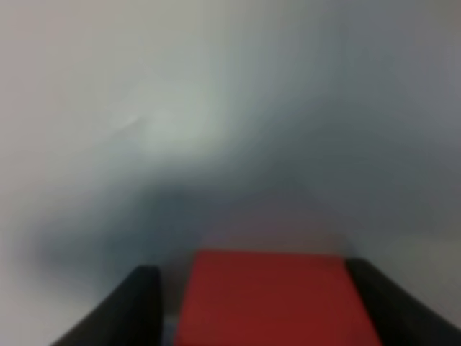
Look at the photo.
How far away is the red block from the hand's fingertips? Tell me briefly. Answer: 24 mm, roughly.
